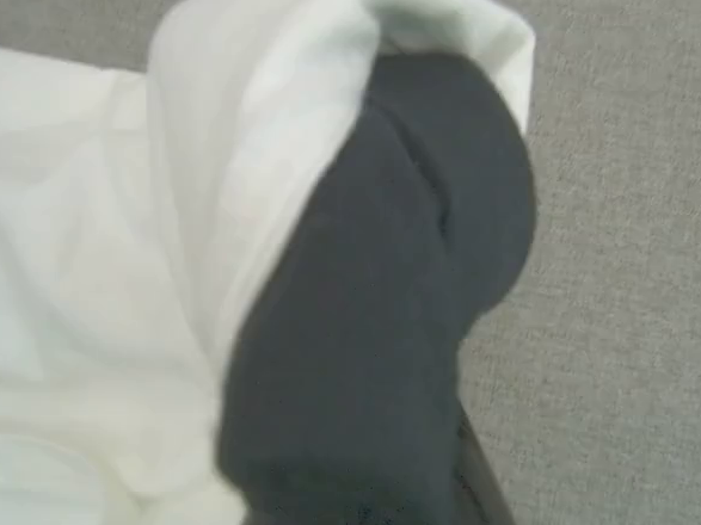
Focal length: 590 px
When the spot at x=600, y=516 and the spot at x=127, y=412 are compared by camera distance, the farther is the spot at x=127, y=412.
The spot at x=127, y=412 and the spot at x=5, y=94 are 5 inches apart.
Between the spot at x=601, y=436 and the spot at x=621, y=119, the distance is 4 inches.
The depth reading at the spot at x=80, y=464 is 8 inches.
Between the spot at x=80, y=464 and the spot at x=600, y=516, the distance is 7 inches.
